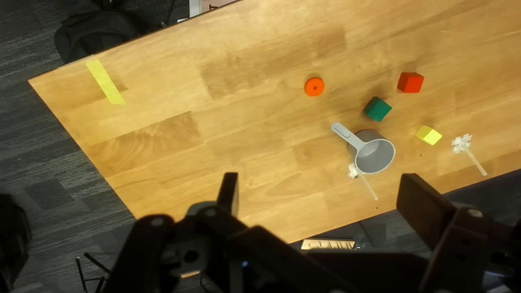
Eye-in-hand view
Suppose the camera sits at the origin with axes x forward, y left, z up. Where, in cm, is the handle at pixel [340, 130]?
(57.8, -15.3, 3.4)

Estimate the offset from the camera to the orange disc in cm, expressed along x forward, y left, z up.
(57.4, -10.1, 11.8)

